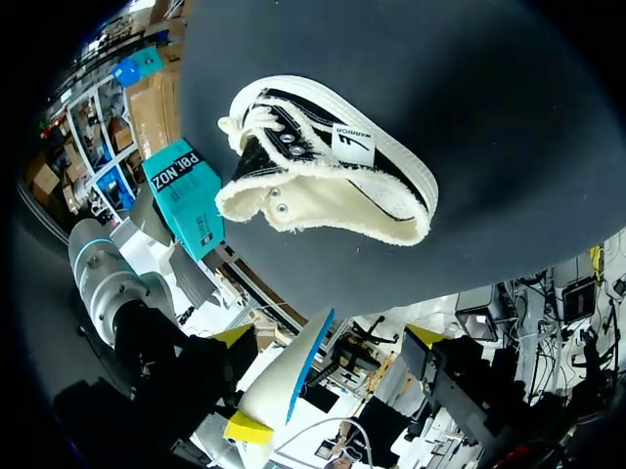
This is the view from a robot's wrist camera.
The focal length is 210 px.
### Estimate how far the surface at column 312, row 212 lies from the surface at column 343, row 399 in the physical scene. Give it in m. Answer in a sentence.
My estimate is 3.813 m.

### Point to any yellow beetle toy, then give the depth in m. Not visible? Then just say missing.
missing

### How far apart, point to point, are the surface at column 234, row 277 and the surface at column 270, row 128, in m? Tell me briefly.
roughly 1.314 m

